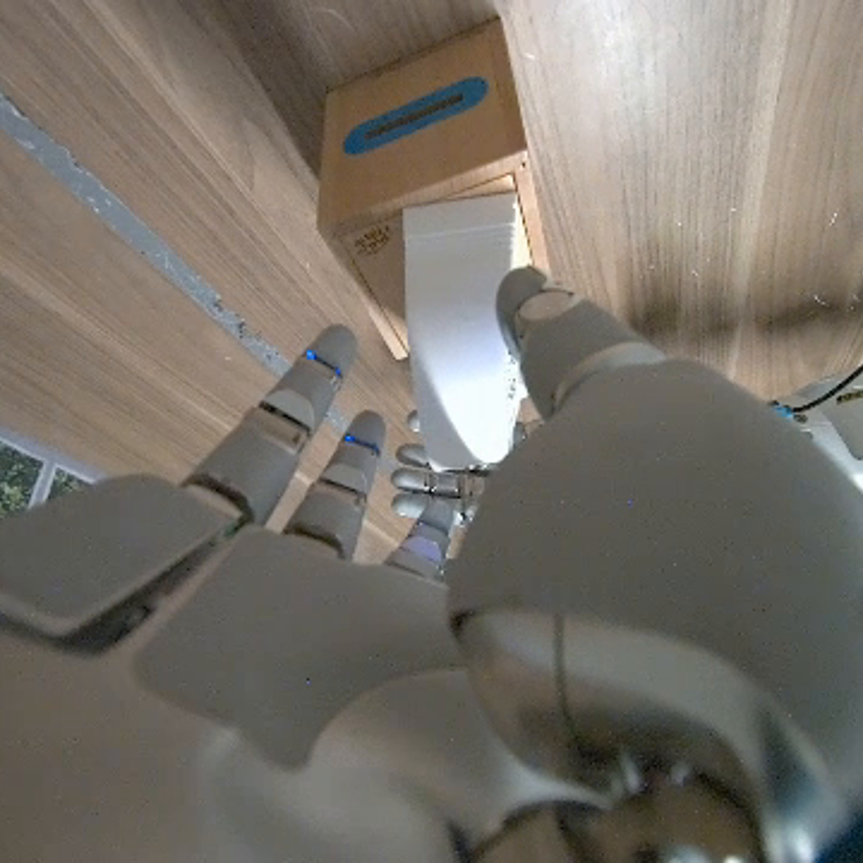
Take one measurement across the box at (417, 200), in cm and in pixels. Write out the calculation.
Real size ≈ 8.3 cm
Edges: (329, 239), (525, 155)
Size in the image = sqrt((525 - 329)^2 + (239 - 155)^2) = 213 px
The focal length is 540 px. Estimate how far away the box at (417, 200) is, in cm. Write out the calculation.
Distance = focal length * real size / size in the image = 540 * 8.3 / 213 = 21.0 cm
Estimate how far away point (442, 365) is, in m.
0.203
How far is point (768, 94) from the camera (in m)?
0.278
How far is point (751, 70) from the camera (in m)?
0.268
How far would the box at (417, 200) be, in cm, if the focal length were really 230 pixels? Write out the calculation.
Distance = focal length * real size / size in the image = 230 * 8.3 / 213 = 9.0 cm
